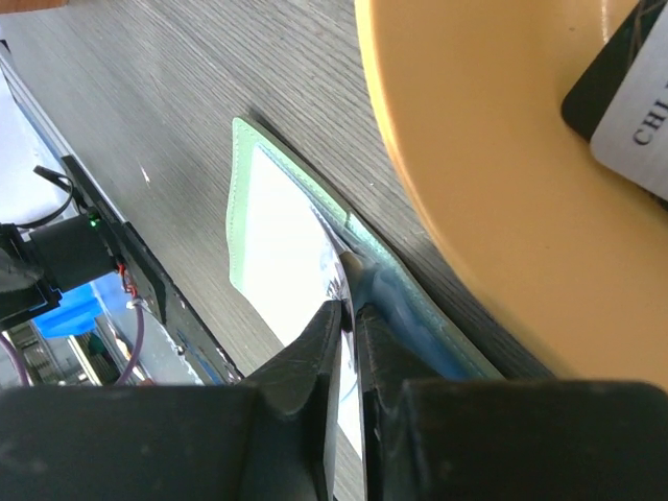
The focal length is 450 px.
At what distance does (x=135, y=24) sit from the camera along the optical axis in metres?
0.208

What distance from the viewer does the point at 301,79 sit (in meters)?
0.132

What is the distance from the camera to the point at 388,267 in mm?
132

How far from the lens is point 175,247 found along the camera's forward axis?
1.046ft

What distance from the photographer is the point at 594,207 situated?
0.061 m

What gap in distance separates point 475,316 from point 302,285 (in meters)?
0.080

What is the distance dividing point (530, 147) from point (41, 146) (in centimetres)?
67.6

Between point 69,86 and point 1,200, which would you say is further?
point 1,200

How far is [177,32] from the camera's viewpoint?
17.9 centimetres

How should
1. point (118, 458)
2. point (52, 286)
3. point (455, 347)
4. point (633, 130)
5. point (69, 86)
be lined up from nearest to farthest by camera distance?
1. point (118, 458)
2. point (633, 130)
3. point (455, 347)
4. point (69, 86)
5. point (52, 286)

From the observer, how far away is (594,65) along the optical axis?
6.1 centimetres

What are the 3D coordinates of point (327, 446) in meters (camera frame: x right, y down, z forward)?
(-0.001, 0.041, 0.094)

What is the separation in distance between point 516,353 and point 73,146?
46.4 cm

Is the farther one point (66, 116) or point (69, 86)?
point (66, 116)

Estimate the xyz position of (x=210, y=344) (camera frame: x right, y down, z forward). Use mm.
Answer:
(-97, 75, 362)

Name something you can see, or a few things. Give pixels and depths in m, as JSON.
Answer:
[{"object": "oval orange dish", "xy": [504, 240], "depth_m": 0.054}]

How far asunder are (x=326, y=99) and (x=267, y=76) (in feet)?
0.095

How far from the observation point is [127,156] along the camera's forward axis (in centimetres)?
31.2
